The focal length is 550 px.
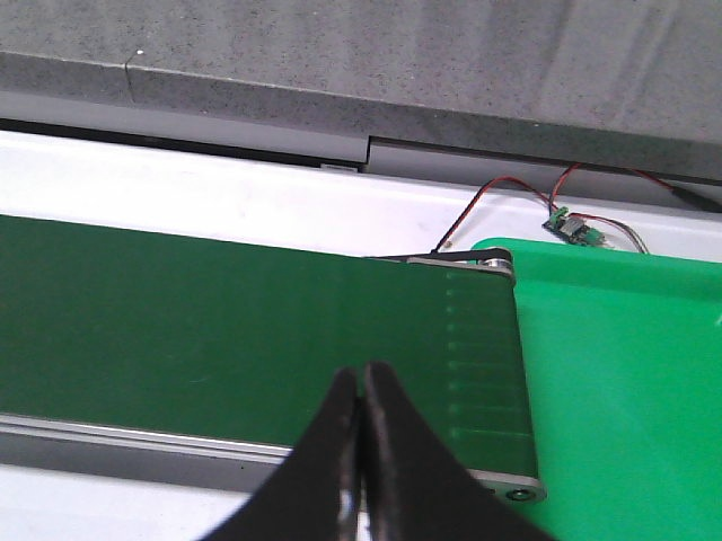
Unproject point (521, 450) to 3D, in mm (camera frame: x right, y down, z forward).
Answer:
(86, 106, 307)

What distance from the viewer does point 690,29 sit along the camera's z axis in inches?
26.02

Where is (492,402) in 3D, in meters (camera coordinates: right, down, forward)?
(0.075, 0.085, 0.326)

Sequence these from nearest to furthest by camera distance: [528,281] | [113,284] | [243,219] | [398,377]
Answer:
[398,377] < [113,284] < [528,281] < [243,219]

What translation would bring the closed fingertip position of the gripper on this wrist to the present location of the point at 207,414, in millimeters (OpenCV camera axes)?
(-90, 56, 194)

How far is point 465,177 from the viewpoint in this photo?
0.566 metres

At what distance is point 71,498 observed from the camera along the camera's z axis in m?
0.340

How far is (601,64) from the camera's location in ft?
1.888

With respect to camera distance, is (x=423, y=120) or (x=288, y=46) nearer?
(x=423, y=120)

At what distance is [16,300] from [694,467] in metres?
0.454

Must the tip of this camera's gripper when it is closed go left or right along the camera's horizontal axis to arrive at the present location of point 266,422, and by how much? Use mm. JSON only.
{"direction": "left", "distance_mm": 56}

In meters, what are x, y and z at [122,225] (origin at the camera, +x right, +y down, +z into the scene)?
(-0.216, -0.029, 0.494)

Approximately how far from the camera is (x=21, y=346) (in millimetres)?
330

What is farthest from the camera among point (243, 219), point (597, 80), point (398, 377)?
point (597, 80)

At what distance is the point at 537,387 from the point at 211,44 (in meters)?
0.436

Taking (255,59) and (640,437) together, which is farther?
(255,59)

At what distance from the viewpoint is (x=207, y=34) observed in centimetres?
56.2

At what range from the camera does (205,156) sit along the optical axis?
1.873 ft

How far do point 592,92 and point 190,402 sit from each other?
455 millimetres

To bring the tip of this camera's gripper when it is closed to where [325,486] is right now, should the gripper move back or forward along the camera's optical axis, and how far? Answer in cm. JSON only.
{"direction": "back", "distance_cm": 4.6}

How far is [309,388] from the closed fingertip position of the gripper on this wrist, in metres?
0.217

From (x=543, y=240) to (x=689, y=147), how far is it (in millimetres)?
147

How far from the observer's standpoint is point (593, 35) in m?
0.627

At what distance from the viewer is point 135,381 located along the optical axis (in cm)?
32.1

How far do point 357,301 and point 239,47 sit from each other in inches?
12.48

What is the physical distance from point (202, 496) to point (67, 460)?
0.083m
